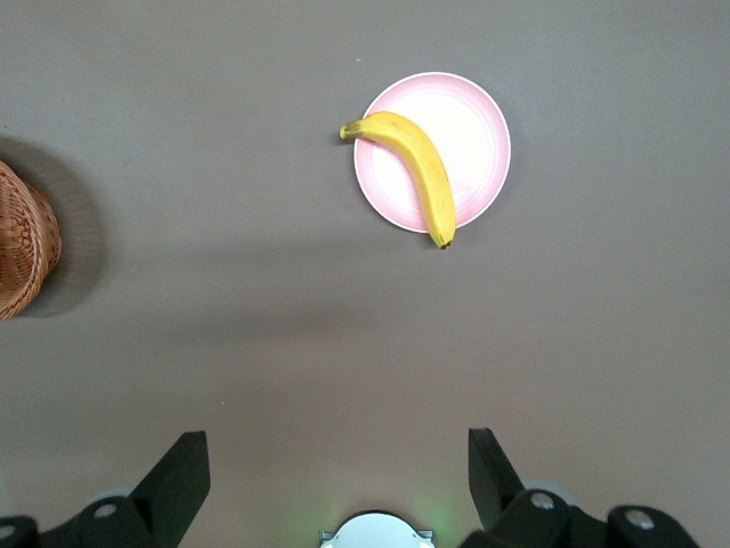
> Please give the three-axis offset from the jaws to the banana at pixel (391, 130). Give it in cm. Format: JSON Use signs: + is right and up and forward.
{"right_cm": 4.3, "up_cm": 19.0, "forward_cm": 39.0}
